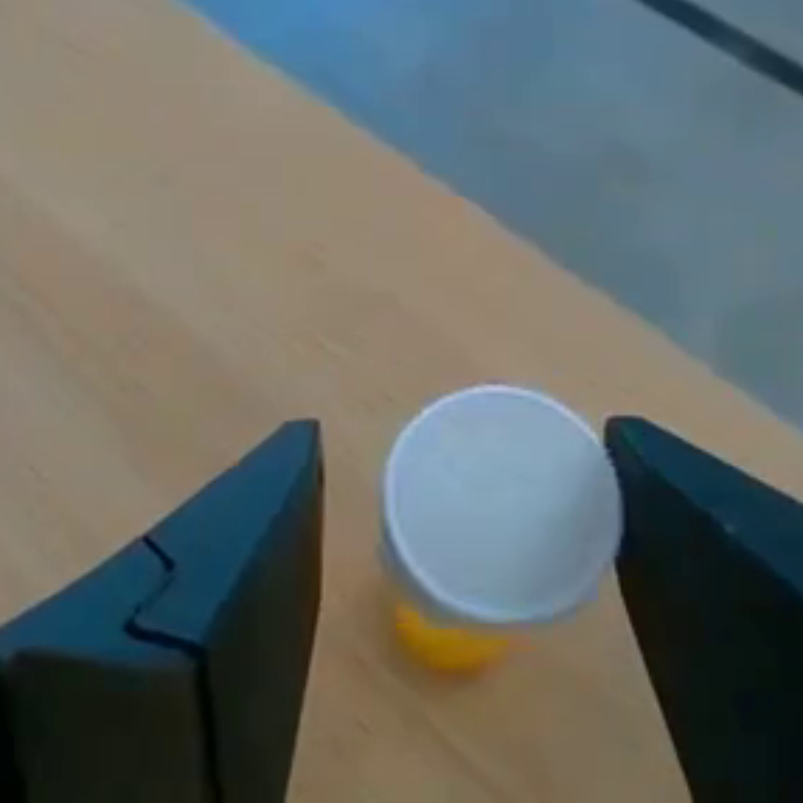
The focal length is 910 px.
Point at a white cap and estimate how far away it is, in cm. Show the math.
Position in the image: (501, 534)
Edge pixels: (502, 386), (502, 624)
Size in the image = 624 - 386 = 238 px
Real size ≈ 2.5 cm
Distance = focal length * real size / size in the image = 910 * 2.5 / 238 = 9.6 cm
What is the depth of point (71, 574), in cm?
14.9
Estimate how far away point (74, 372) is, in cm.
16.7
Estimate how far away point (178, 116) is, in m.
0.20
